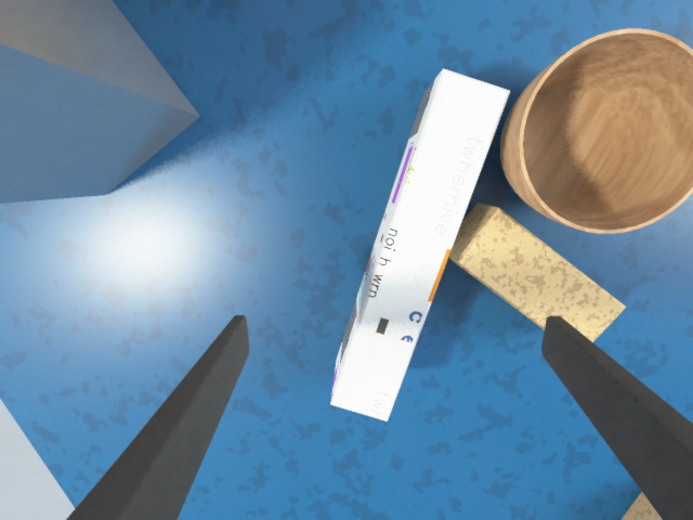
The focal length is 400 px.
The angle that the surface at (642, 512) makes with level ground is 90°.
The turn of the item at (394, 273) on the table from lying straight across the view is 73°.
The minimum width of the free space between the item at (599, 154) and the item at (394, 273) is 0.2 inches.
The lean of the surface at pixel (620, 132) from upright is 20°.
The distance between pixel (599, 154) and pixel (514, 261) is 2.1 inches.
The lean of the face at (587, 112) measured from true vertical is 90°.
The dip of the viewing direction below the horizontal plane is 78°.
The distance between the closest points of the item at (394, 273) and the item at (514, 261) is 0.2 inches.
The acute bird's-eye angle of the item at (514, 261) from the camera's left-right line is 36°.
